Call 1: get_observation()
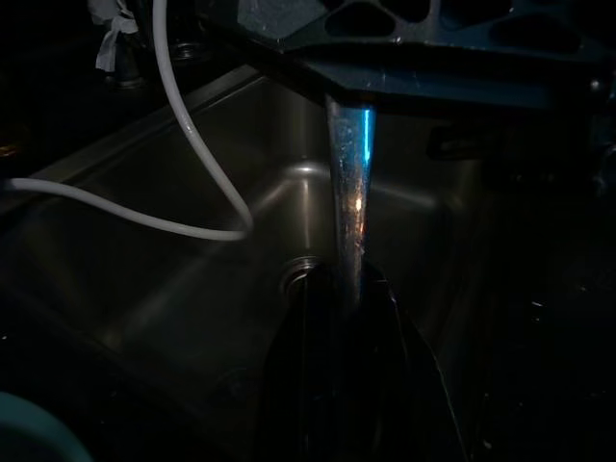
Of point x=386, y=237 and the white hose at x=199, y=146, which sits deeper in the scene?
point x=386, y=237

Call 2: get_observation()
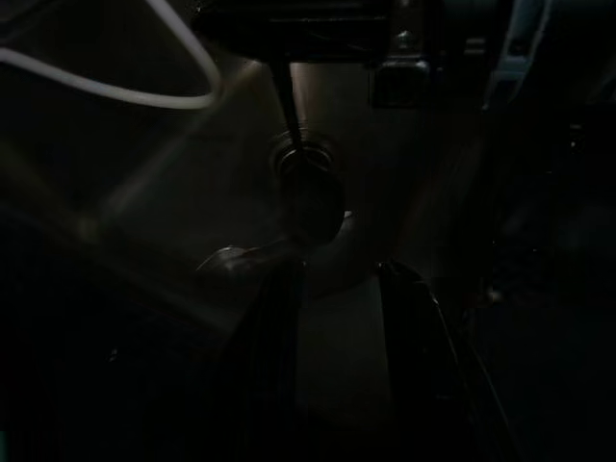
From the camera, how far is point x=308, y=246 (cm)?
41.8

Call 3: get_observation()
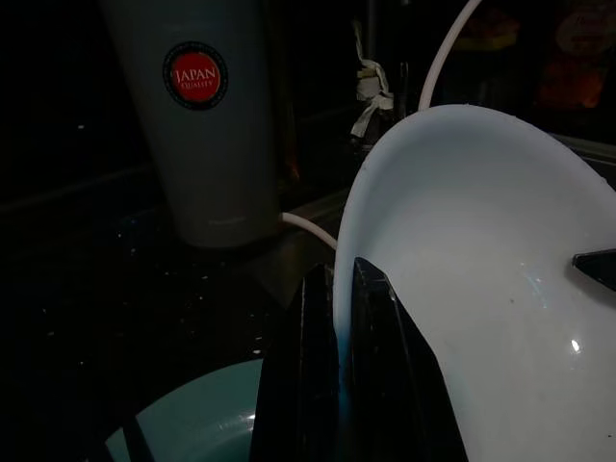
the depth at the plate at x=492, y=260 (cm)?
15.0

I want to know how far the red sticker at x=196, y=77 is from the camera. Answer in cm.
29.2

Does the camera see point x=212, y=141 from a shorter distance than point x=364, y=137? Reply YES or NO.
YES

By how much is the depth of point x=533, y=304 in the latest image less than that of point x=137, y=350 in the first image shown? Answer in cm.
27.9

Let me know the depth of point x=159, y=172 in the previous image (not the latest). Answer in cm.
45.3

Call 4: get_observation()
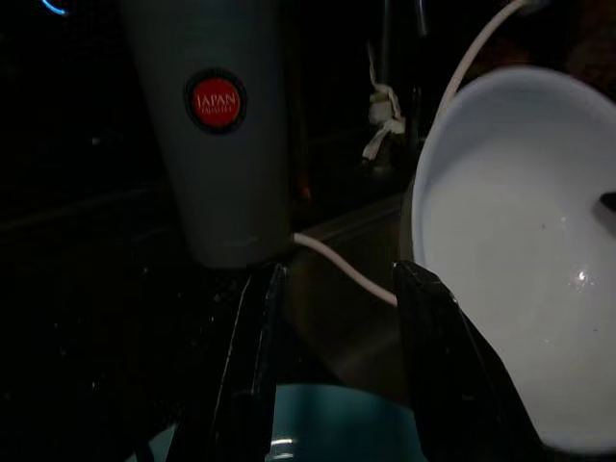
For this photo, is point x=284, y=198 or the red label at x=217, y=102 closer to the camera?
red label at x=217, y=102

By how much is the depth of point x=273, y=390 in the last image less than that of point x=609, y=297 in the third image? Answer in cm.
6.7

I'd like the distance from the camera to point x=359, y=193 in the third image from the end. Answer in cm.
45.2

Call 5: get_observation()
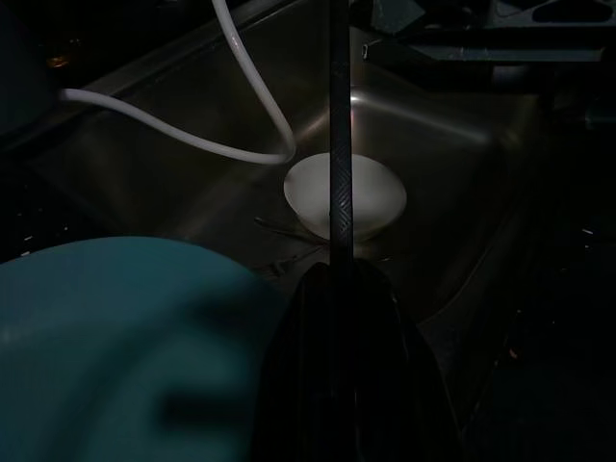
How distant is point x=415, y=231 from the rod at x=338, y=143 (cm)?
40.8

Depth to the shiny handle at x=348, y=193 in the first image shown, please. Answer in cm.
7.9

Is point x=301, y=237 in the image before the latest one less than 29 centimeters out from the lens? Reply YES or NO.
NO

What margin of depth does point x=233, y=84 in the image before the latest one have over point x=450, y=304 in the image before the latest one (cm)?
21.5

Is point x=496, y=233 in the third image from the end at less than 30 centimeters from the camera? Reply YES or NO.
YES

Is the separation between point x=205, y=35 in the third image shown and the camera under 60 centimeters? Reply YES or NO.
YES

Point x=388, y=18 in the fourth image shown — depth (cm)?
47.0

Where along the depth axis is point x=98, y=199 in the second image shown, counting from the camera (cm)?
40.2

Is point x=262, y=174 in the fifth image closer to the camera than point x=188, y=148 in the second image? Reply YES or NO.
NO

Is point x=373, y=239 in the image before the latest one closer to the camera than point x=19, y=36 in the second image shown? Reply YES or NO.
NO

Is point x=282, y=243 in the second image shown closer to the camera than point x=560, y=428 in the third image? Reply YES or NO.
NO

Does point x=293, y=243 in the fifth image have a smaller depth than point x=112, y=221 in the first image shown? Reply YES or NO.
NO

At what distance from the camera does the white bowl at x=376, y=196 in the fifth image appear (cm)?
50.6

